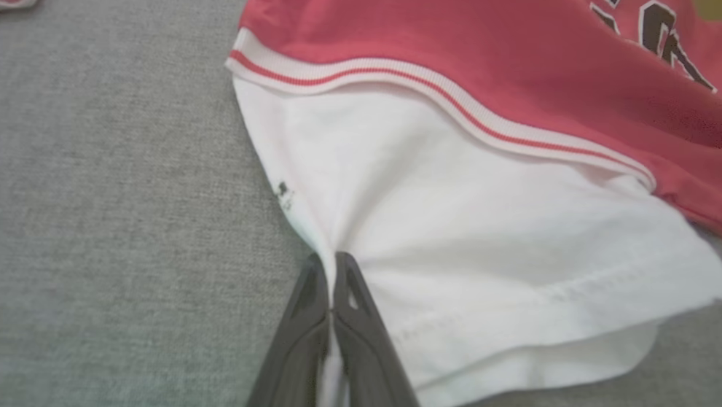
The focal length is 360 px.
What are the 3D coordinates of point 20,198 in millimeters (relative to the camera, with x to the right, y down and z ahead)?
(-92, -2, 87)

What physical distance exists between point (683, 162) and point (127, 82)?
8.41 inches

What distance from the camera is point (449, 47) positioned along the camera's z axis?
14.7cm

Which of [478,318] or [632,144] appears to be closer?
[478,318]

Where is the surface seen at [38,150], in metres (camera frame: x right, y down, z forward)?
(-0.095, -0.016, 0.097)

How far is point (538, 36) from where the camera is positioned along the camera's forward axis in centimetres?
14.2

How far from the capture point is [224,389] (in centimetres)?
7.6

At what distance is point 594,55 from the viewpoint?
14.1 centimetres

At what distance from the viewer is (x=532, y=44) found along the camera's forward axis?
0.471 feet

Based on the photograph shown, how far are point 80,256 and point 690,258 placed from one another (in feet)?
0.507

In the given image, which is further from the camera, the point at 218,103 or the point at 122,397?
the point at 218,103

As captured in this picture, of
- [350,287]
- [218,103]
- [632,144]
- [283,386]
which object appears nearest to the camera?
[283,386]

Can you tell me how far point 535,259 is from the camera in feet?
0.341

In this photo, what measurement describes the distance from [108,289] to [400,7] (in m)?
0.138

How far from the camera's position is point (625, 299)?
0.094 metres

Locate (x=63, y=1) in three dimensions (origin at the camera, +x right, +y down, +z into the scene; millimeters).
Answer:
(-126, -87, 143)

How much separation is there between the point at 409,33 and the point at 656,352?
5.44 inches

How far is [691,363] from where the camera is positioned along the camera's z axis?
11.3 cm

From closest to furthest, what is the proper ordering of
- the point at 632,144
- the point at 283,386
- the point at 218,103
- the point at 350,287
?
the point at 283,386, the point at 350,287, the point at 218,103, the point at 632,144

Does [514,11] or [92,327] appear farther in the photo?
[514,11]

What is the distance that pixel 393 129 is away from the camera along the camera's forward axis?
4.86 inches

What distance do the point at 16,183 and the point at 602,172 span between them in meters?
0.184
